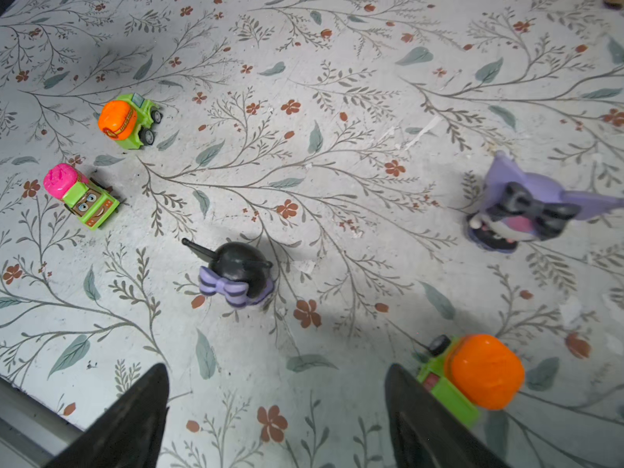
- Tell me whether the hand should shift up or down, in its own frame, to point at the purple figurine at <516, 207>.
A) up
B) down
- A
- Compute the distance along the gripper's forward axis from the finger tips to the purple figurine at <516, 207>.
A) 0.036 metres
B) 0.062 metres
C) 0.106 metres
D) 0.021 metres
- B
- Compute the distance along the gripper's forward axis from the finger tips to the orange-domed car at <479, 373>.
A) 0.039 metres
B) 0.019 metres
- B
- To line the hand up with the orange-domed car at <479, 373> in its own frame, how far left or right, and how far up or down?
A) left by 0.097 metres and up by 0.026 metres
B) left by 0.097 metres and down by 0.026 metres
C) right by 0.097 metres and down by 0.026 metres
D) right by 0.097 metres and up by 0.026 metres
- C
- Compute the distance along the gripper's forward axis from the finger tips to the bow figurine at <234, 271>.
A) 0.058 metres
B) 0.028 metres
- A
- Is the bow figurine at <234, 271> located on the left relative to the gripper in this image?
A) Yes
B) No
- A
